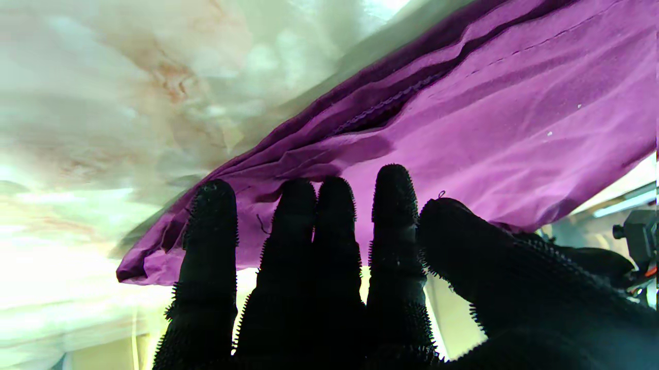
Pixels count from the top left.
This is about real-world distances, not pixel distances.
A straight line from pixel (141, 353) to pixel (117, 335) would be 9.4 centimetres long.
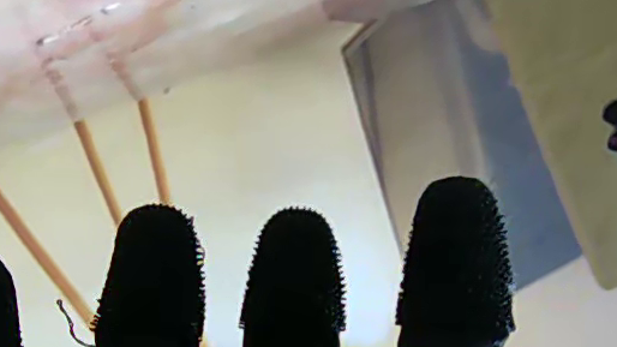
A straight line from pixel (515, 216) to the bag at (574, 28) would be 46.8 centimetres long.
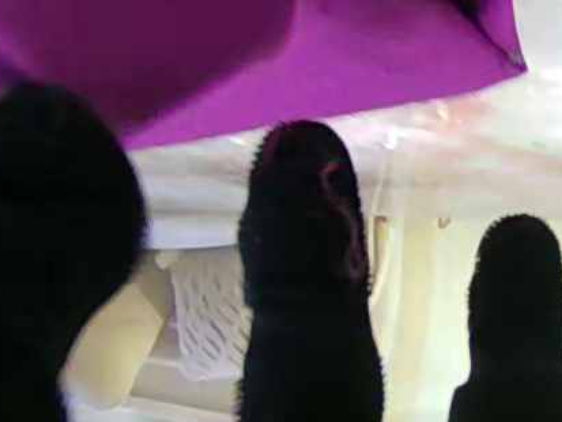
A straight line from pixel (3, 394) to pixel (146, 334) would be 86.5 centimetres long.
